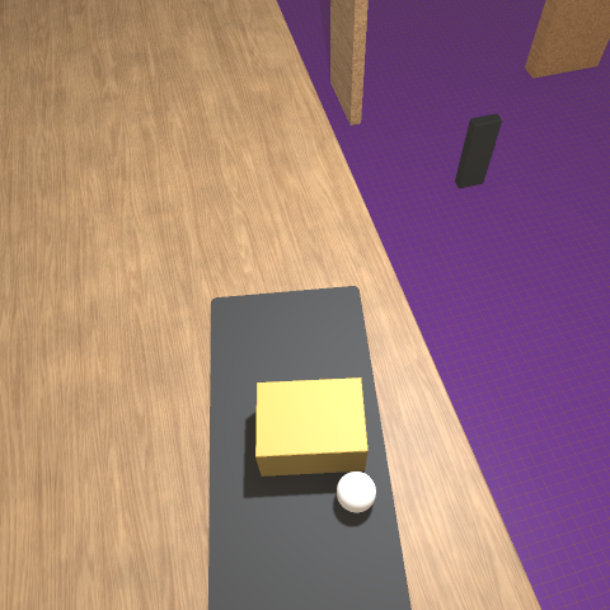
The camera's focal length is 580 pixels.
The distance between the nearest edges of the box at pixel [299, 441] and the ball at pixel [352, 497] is 8 mm.
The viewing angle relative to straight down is 34°.
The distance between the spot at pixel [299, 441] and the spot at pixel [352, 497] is 81 mm.
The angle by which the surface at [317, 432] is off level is 0°.
